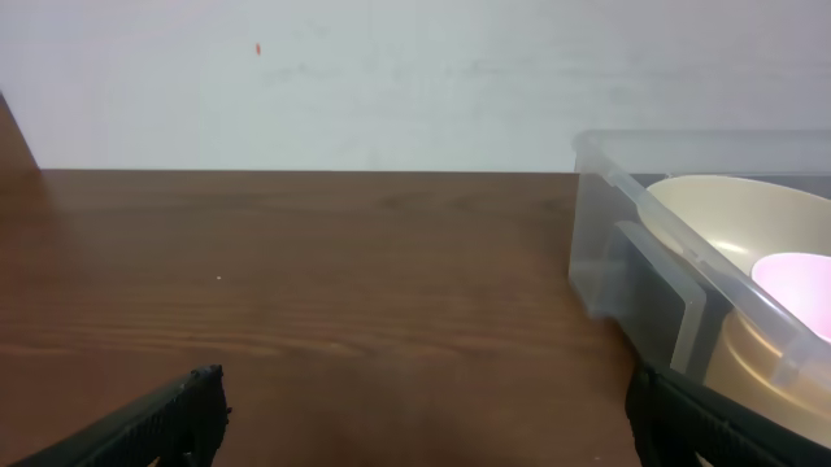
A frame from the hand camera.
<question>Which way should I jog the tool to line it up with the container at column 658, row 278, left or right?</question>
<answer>Right</answer>
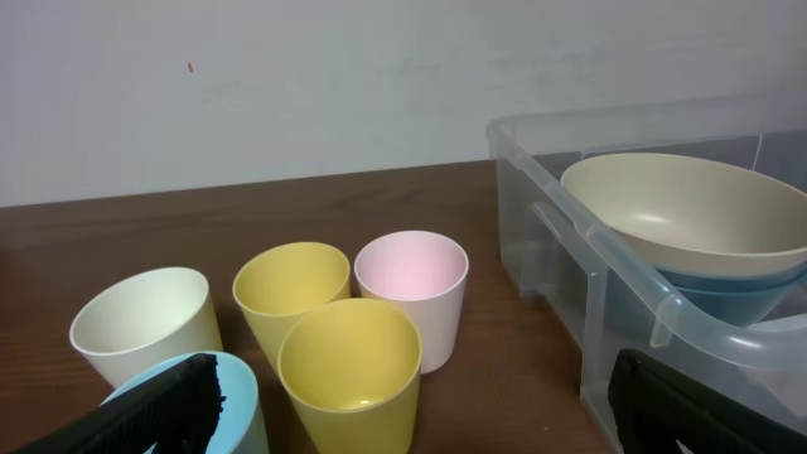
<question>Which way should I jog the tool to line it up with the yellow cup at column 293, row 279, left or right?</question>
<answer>Left</answer>
